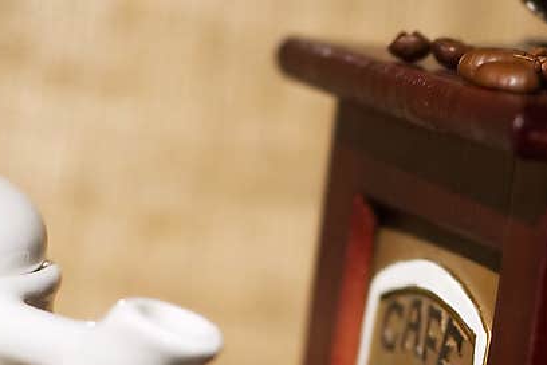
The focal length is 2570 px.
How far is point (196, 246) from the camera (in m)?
0.568
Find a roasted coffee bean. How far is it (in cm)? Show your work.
Location: (488, 58)
Edges: (459, 65), (531, 55)
Size in pixels = √((531 - 459)² + (65 - 55)²) = 73 px
True size ≈ 1.1 cm
Distance = focal length · true size / size in pixels = 2570 · 1.1 / 73 = 38.7 cm
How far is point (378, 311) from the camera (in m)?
0.464
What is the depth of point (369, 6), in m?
0.567
